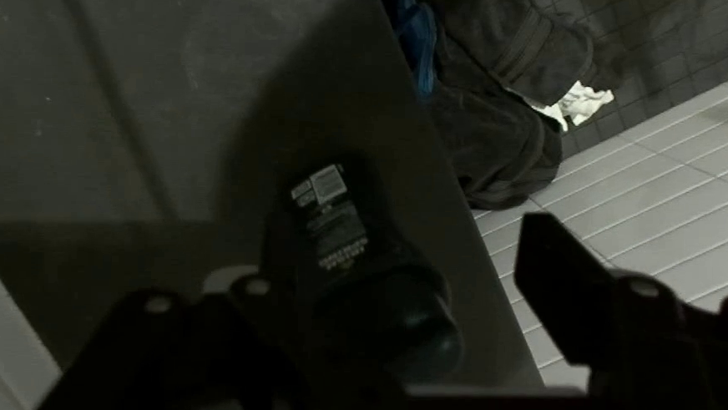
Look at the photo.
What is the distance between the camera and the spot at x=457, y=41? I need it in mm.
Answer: Around 1142 millimetres.
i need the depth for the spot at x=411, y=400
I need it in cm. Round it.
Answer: Around 9 centimetres.
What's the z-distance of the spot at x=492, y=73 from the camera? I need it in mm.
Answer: Close to 1158 millimetres.
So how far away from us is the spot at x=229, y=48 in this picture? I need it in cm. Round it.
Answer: Around 25 centimetres.
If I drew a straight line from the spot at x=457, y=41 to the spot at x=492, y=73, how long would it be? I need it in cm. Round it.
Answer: 9 centimetres
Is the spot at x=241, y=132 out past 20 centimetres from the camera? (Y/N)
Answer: Y
